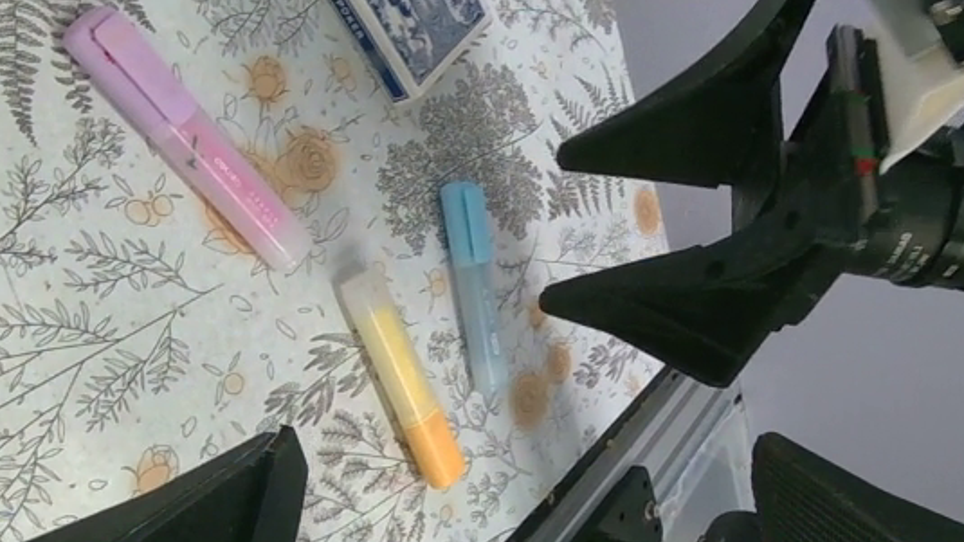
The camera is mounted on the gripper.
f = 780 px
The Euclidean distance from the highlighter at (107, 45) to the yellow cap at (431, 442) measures 22.1 cm.
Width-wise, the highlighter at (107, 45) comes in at 2.3 cm.
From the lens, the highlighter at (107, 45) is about 26.6 cm away.
